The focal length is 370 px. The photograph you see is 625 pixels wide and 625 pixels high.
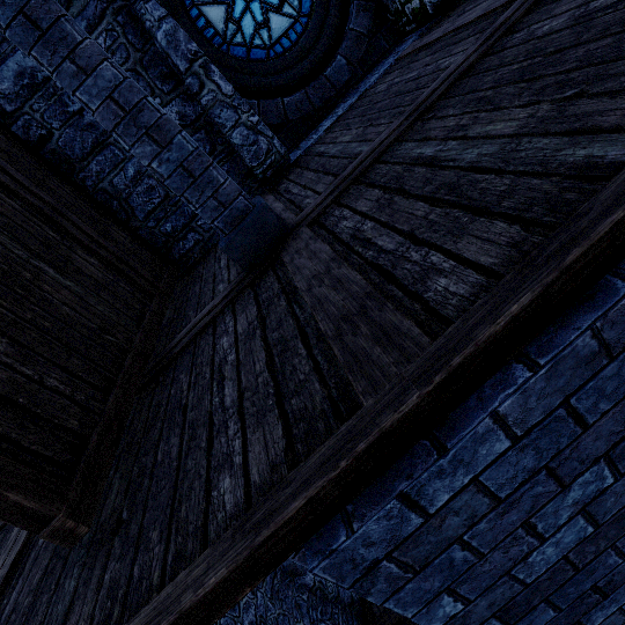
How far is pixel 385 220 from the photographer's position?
210cm

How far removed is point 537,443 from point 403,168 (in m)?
1.87

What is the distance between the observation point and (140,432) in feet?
8.72

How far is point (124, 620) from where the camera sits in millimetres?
1456

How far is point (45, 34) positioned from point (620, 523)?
406 cm

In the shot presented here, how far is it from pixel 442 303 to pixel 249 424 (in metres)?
1.01

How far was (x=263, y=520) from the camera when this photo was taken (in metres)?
1.23

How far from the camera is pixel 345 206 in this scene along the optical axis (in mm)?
2774

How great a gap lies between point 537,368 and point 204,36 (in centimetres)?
679

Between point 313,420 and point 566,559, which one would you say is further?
point 566,559

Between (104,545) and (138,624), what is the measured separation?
2.49ft

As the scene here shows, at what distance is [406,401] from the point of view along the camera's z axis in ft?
3.68

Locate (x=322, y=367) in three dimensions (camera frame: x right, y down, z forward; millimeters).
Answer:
(46, 233, 1606)

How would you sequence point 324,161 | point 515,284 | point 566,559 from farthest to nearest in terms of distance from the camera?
1. point 324,161
2. point 566,559
3. point 515,284

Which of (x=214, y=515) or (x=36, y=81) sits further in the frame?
(x=36, y=81)

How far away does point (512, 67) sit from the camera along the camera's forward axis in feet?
7.40

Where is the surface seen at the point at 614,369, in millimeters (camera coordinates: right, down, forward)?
(939, 176, 1131)

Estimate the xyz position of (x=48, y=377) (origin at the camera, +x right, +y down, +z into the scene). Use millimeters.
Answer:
(-1628, 398, 2361)

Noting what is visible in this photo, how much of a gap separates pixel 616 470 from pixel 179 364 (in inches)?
109

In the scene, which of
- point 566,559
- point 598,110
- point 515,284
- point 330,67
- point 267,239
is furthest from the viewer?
point 330,67

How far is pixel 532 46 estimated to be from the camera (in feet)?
7.35

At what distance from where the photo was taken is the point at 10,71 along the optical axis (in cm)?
447

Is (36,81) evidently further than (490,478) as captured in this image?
Yes
